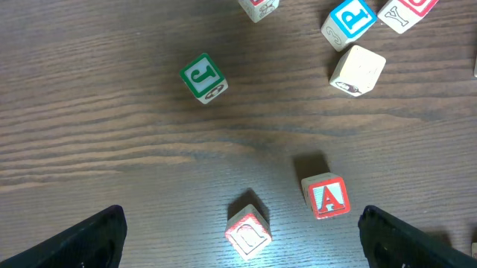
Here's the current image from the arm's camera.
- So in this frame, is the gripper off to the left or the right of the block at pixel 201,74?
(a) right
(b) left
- a
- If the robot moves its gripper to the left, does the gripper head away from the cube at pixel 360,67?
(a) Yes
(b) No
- a
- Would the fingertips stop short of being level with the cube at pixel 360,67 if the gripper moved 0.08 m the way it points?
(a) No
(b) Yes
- b
